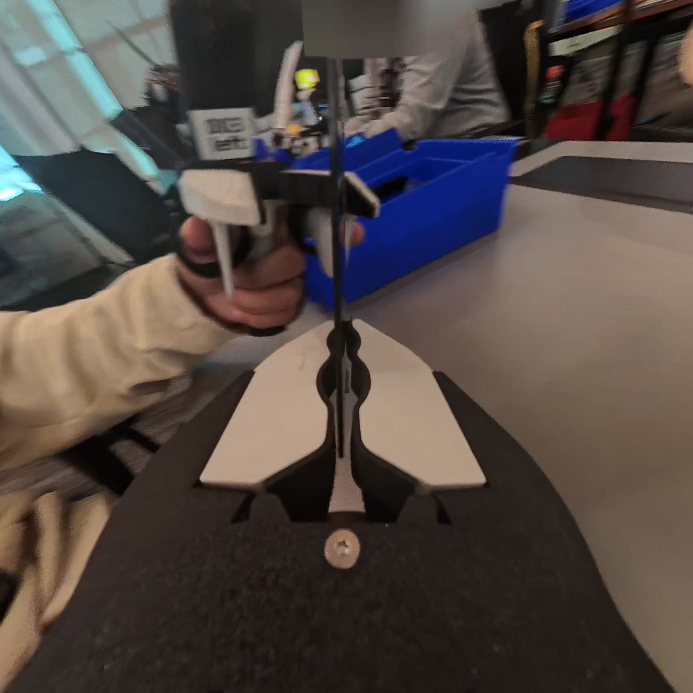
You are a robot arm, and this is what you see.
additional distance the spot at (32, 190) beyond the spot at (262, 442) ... 336.5 cm
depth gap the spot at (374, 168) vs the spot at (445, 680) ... 45.4 cm
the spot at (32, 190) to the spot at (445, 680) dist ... 535.4 cm
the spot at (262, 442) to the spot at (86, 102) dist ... 564.6 cm
